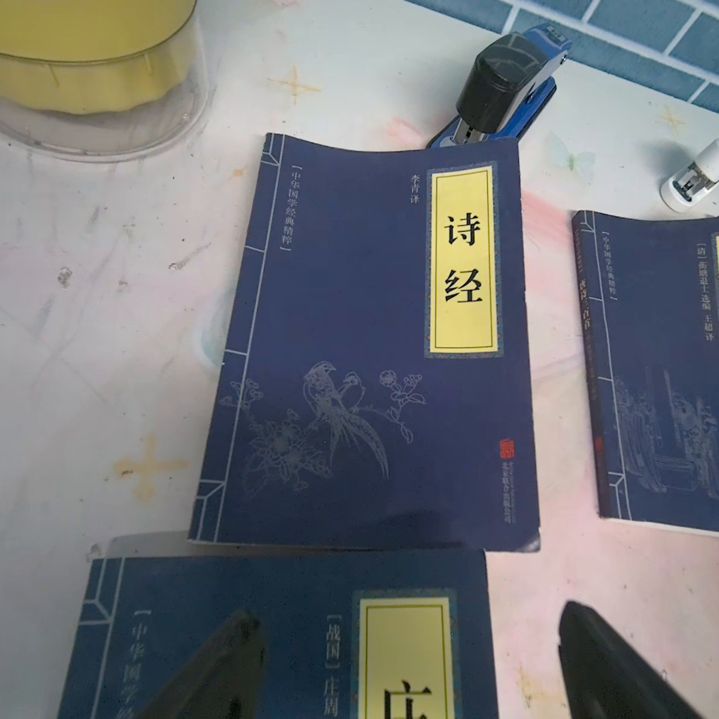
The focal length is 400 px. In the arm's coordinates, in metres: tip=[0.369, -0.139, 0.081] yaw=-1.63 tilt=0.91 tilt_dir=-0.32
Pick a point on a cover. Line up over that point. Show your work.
Cover: pixel (374, 445)
Spot straight below the gripper: (369, 599)
Offset right in the picture ≈ 0.001 m
Offset up in the picture ≈ 0.052 m
Picture right, in the arm's axes = (cos(yaw), sin(yaw)) = (cos(-1.63), sin(-1.63)) = (-0.059, -0.998)
Picture up, in the arm's axes = (-sin(yaw), cos(yaw)) = (0.998, -0.059)
Move = offset right * picture right + offset up * picture up = 0.001 * (-0.059, -0.998) + 0.052 * (0.998, -0.059) = (0.052, -0.004) m
Target = tip + move = (0.369, -0.139) + (0.052, -0.004) = (0.421, -0.143) m
Length of the move = sqrt(0.052^2 + (-0.004)^2) = 0.052 m
Already lined up (within 0.02 m)? 0.052 >= 0.02, so no
